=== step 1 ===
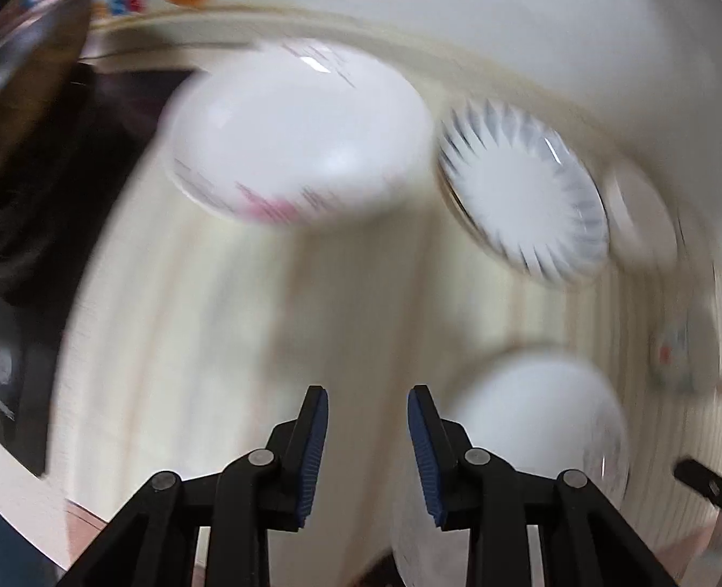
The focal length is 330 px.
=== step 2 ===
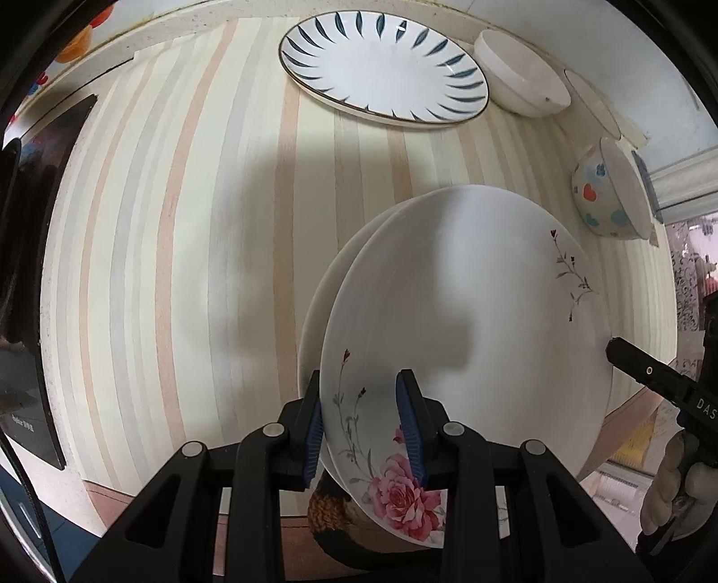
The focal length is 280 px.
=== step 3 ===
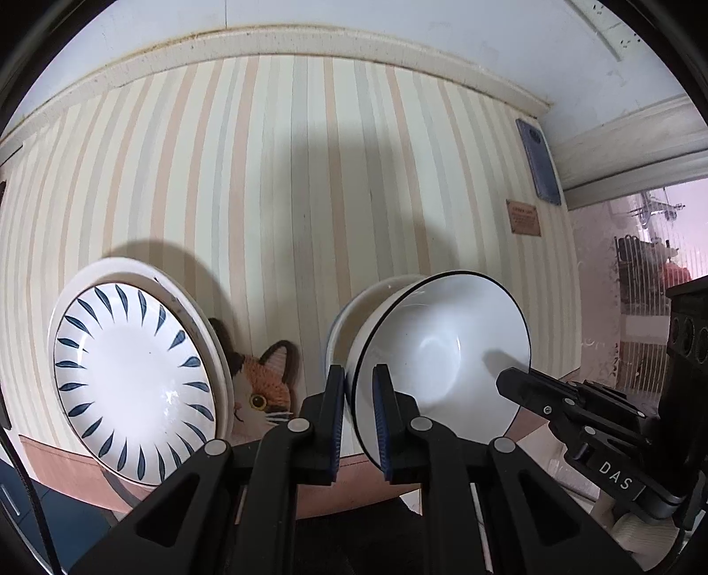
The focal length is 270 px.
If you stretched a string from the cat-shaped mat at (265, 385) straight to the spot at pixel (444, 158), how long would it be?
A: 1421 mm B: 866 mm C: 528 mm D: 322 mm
D
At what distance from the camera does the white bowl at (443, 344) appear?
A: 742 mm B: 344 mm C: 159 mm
C
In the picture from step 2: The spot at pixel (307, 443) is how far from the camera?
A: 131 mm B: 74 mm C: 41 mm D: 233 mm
B
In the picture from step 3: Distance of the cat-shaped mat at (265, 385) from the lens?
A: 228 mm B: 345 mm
A
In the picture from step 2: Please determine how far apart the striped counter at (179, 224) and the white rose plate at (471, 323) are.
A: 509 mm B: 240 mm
B
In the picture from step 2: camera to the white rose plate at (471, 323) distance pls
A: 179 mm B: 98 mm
A
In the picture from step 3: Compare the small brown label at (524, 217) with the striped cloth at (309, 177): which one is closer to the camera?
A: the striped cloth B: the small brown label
A
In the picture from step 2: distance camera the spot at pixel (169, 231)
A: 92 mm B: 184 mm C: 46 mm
B
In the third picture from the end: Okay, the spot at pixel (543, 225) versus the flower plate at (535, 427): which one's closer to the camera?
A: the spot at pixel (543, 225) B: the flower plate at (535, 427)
B
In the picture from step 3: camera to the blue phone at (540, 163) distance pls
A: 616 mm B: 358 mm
B
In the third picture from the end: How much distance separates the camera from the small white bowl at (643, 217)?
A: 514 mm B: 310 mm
B
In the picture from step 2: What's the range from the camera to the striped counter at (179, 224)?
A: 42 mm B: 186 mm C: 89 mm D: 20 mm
B
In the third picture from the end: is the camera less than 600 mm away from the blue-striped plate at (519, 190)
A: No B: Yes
B
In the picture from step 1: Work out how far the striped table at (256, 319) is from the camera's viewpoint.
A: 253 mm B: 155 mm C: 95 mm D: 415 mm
A
